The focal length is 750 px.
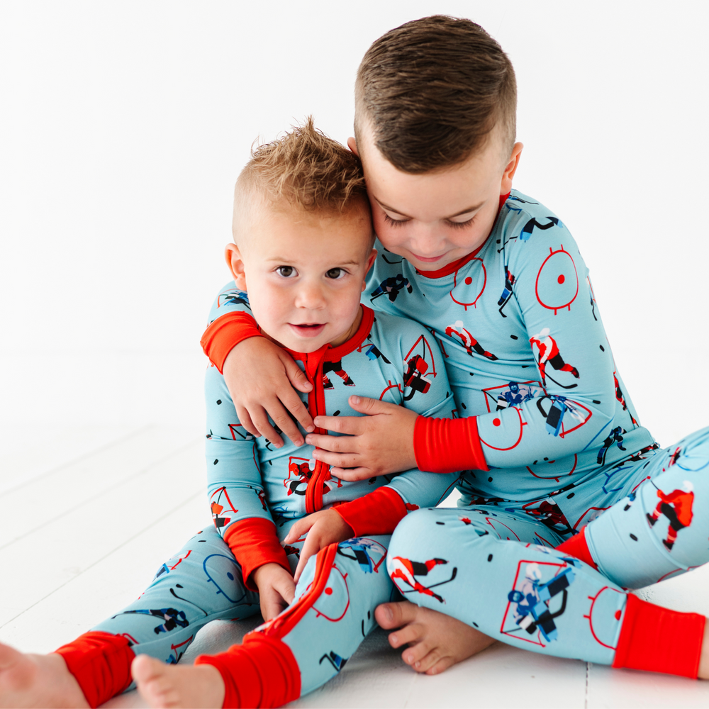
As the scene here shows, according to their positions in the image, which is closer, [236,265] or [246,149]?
[236,265]

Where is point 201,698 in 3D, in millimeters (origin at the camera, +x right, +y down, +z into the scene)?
(-130, 293, 642)

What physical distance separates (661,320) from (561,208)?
41 centimetres

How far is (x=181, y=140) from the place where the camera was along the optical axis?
2029 mm

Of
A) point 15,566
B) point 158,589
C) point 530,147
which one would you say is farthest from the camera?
point 530,147

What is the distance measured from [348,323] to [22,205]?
1.55m

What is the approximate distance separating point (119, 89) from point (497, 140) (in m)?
1.48

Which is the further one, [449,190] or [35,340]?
[35,340]

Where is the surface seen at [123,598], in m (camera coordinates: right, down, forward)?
(-0.31, 0.33, 1.01)

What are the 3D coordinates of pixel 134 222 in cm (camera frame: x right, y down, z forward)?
(-61, -37, 209)

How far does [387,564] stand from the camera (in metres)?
0.82

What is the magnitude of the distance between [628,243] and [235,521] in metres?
1.46

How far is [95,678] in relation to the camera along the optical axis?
738 mm

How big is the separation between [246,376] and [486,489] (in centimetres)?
36

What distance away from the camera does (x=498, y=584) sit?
77 centimetres

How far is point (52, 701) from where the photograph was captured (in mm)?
702

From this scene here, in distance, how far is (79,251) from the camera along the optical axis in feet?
6.95

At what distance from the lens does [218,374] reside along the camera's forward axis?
99cm

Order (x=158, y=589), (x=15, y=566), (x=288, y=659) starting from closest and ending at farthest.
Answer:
(x=288, y=659) → (x=158, y=589) → (x=15, y=566)

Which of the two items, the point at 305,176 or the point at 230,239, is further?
the point at 230,239

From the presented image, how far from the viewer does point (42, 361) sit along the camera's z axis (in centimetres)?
220

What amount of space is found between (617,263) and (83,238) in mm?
1467

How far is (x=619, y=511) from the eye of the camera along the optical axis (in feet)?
2.69
